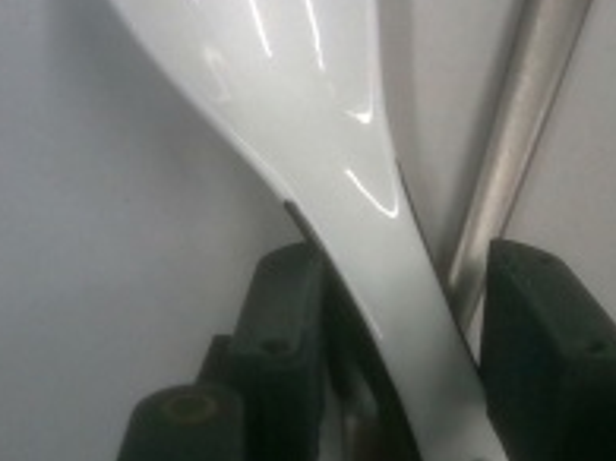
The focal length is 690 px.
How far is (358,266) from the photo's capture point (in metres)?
0.088

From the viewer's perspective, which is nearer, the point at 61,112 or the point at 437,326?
the point at 437,326

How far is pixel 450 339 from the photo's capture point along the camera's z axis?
0.090 meters

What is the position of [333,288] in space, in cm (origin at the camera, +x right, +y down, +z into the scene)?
(0.3, 0.8, 8.8)

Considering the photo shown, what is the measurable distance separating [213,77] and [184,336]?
1.83 inches

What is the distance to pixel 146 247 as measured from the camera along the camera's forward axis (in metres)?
0.117

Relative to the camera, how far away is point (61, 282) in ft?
0.379

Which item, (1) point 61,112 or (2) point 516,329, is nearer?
(2) point 516,329

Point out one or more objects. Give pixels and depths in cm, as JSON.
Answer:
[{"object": "metal utensil handle", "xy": [541, 45], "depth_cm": 12.2}, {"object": "white ceramic spoon", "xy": [260, 14], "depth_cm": 9.3}]

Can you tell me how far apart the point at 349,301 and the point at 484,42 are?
6.2cm

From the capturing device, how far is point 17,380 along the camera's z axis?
0.374ft

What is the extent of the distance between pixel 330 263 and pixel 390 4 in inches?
2.28

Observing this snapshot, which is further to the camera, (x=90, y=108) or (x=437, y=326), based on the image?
(x=90, y=108)

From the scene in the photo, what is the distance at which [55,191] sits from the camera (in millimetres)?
117

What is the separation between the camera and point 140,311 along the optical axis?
11.6 centimetres

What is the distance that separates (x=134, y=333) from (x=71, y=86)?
0.043 metres

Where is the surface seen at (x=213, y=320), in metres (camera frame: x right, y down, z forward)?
(-0.016, 0.015, 0.116)

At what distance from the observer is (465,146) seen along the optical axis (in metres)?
0.121
